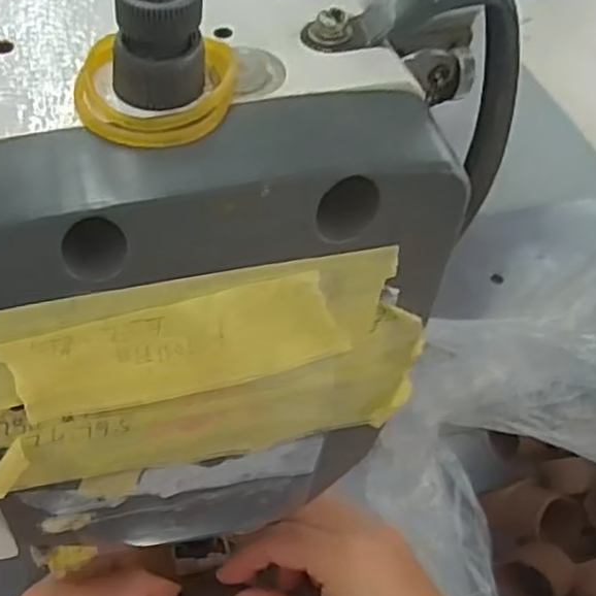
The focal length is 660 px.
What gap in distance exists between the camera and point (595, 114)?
656mm

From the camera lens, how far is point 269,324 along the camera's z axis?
0.144 meters

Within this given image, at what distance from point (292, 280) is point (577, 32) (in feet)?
2.199

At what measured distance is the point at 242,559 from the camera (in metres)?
0.292

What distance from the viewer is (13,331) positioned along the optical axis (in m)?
0.123

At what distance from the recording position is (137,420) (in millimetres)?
150

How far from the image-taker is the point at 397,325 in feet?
0.522

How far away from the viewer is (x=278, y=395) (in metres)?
0.161

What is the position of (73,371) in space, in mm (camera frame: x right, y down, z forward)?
(-47, 15, 133)

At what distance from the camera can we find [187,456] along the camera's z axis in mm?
167

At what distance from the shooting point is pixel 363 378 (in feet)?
0.549

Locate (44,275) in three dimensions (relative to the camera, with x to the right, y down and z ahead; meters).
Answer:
(-0.047, -0.004, 0.119)

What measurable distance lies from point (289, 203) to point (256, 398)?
0.049 metres

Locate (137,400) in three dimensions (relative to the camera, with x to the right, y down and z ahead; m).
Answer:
(-0.037, 0.023, 0.145)

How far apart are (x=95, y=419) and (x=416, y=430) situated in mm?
191

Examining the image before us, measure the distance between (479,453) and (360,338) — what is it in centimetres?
24.7
